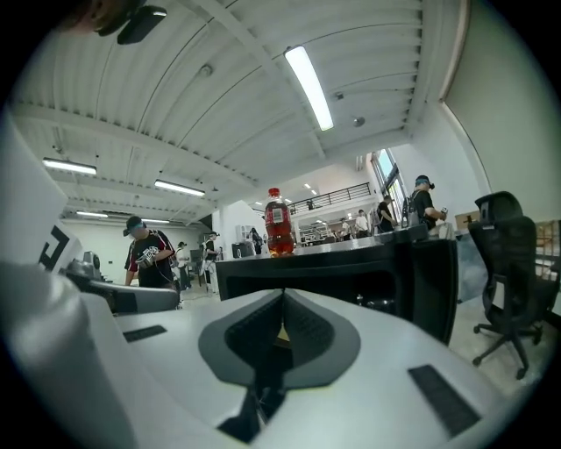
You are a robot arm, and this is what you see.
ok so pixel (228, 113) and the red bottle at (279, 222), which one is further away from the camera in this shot Pixel (228, 113)
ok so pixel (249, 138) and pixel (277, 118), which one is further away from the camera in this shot Pixel (249, 138)
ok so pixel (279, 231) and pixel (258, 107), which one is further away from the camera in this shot Pixel (258, 107)
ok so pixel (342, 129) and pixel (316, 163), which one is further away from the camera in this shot Pixel (316, 163)
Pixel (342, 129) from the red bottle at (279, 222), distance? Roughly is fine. 2.6 metres
